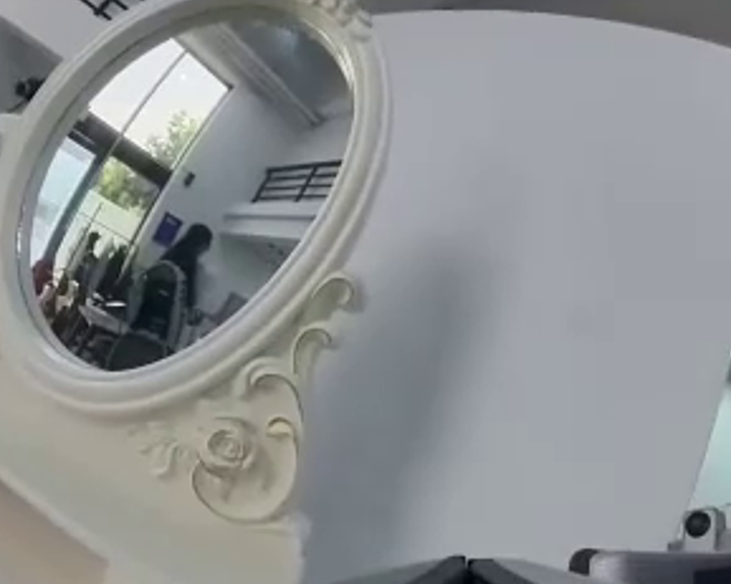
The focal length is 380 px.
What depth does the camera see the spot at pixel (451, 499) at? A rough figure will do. The depth is 54 cm.
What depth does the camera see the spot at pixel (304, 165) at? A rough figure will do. The depth is 52 cm.
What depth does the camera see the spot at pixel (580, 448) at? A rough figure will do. The depth is 45 cm.
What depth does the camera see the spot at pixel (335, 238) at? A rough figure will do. The depth is 46 cm.
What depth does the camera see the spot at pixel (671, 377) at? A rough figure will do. The depth is 41 cm.
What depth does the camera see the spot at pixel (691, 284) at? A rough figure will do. The depth is 45 cm.
